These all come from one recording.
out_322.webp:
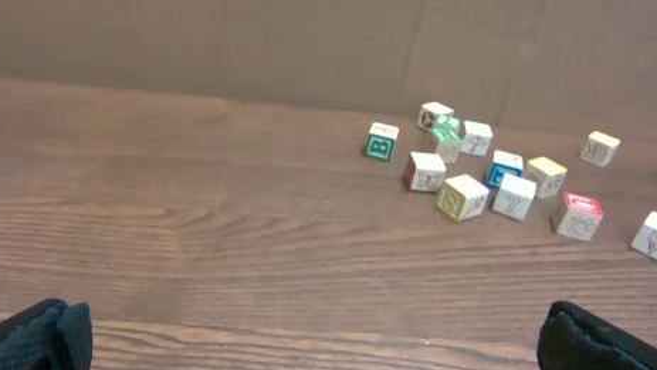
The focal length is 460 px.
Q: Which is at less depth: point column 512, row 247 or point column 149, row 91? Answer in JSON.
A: {"result": "point column 512, row 247"}
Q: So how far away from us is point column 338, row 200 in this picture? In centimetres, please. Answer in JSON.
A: {"result_cm": 44.3}
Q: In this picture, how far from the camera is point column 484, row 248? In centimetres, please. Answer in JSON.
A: {"result_cm": 41.4}
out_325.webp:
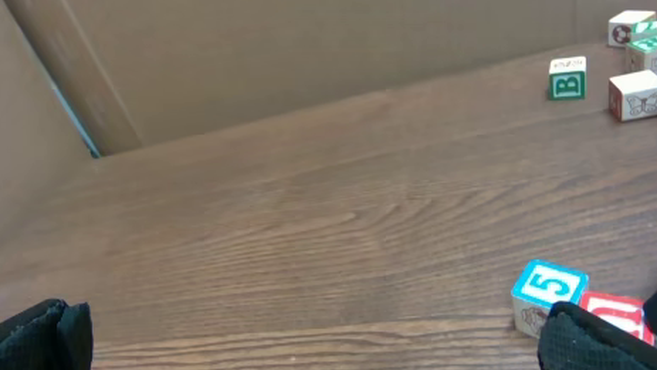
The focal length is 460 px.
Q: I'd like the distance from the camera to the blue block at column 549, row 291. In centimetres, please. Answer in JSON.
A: {"result_cm": 25.3}
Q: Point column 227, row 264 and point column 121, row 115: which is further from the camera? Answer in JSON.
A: {"result": "point column 121, row 115"}
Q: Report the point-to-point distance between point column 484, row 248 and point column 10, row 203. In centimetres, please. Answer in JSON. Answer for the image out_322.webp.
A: {"result_cm": 40.4}
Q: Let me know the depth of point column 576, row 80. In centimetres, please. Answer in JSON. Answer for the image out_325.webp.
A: {"result_cm": 44.6}
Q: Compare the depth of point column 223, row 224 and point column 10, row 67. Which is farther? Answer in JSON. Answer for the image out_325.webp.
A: {"result": "point column 10, row 67"}
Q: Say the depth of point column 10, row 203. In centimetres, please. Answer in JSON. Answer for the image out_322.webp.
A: {"result_cm": 36.4}
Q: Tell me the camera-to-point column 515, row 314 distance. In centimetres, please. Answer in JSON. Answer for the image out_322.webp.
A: {"result_cm": 35.2}
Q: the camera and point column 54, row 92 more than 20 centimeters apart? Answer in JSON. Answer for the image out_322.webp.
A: {"result": true}
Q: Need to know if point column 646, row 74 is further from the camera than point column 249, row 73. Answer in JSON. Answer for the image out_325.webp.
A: {"result": false}
